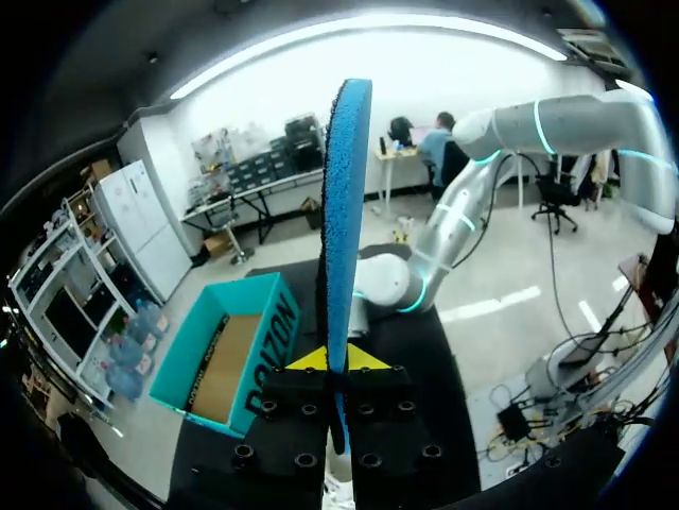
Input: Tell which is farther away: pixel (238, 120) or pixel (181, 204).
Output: Looks like pixel (181, 204).
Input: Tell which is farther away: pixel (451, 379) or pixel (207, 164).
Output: Looks like pixel (207, 164).
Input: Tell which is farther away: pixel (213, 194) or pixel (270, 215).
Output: Looks like pixel (270, 215).
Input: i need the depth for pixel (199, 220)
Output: Its depth is about 3.16 m.
